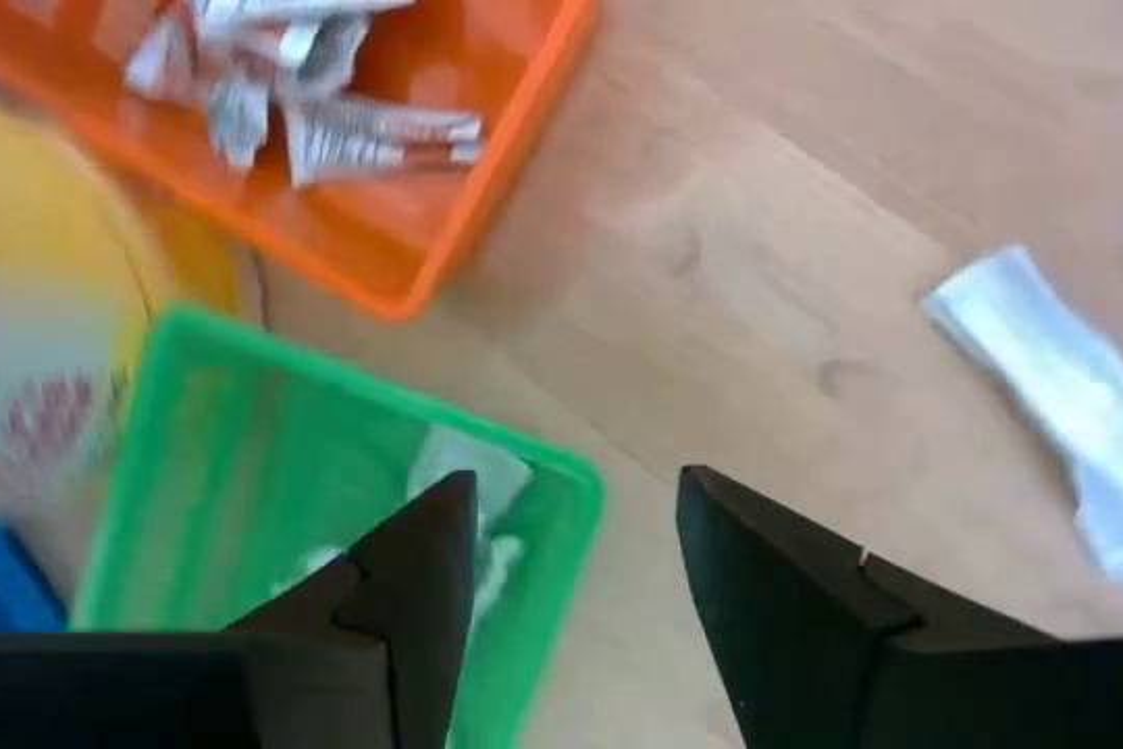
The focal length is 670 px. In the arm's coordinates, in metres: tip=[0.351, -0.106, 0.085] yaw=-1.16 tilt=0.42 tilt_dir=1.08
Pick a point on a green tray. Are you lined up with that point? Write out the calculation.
Green tray: pixel (273, 440)
Where the gripper would land: (629, 431)
Offset right in the picture ~ -0.113 m
Offset up in the picture ~ -0.006 m
Picture right, in the arm's axes = (cos(yaw), sin(yaw)) = (cos(-1.16), sin(-1.16)) = (0.399, -0.917)
Picture up, in the arm's axes = (-sin(yaw), cos(yaw)) = (0.917, 0.399)
Move = offset right * picture right + offset up * picture up = -0.113 * (0.399, -0.917) + (-0.006) * (0.917, 0.399) = (-0.051, 0.101) m
New position = tip + move = (0.351, -0.106) + (-0.051, 0.101) = (0.300, -0.005) m
Distance to move = sqrt((-0.051)**2 + 0.101**2) = 0.113 m
Lined up (within 0.02 m)? 0.113 >= 0.02, so no
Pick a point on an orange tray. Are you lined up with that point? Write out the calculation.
Orange tray: pixel (375, 238)
Where the gripper would land: (629, 431)
Offset right in the picture ~ -0.074 m
Offset up in the picture ~ 0.057 m
Picture right, in the arm's axes = (cos(yaw), sin(yaw)) = (cos(-1.16), sin(-1.16)) = (0.399, -0.917)
Picture up, in the arm's axes = (-sin(yaw), cos(yaw)) = (0.917, 0.399)
Move = offset right * picture right + offset up * picture up = -0.074 * (0.399, -0.917) + 0.057 * (0.917, 0.399) = (0.023, 0.091) m
New position = tip + move = (0.351, -0.106) + (0.023, 0.091) = (0.374, -0.015) m
Distance to move = sqrt(0.023**2 + 0.091**2) = 0.094 m
Lined up (within 0.02 m)? 0.094 >= 0.02, so no
